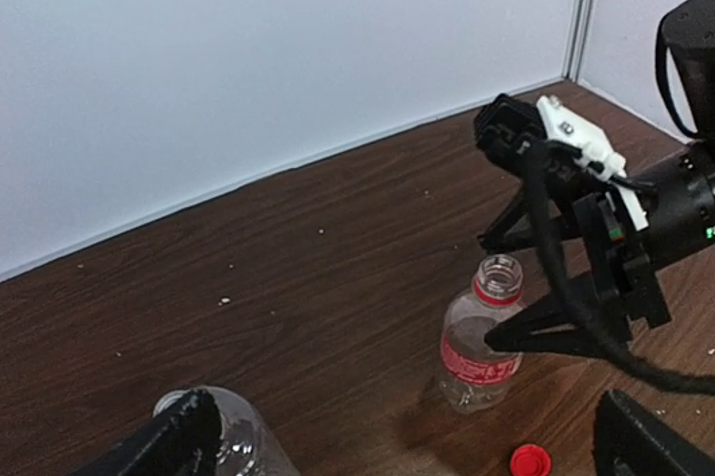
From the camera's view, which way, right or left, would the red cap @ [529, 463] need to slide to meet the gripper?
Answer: left
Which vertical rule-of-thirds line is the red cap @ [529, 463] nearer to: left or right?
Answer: right
